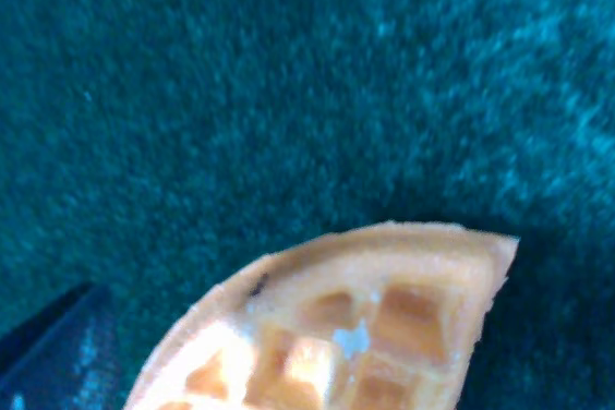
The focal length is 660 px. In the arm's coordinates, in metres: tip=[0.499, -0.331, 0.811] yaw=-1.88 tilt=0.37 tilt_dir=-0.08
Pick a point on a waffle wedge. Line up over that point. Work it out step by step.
Waffle wedge: pixel (335, 340)
Where the gripper would land: (365, 283)
Offset right in the image ≈ -0.006 m
Offset up in the image ≈ -0.013 m
Image right, in the arm's axes = (cos(yaw), sin(yaw)) = (cos(-1.88), sin(-1.88)) = (-0.304, -0.953)
Image up, in the arm's axes = (-sin(yaw), cos(yaw)) = (0.953, -0.304)
Move = offset right * image right + offset up * image up = -0.006 * (-0.304, -0.953) + (-0.013) * (0.953, -0.304) = (-0.011, 0.010) m
New position = tip + move = (0.499, -0.331) + (-0.011, 0.010) = (0.488, -0.321) m
Length of the move = sqrt((-0.011)^2 + 0.010^2) = 0.015 m
Lined up before the move (within 0.02 m)? 0.015 < 0.02, so yes
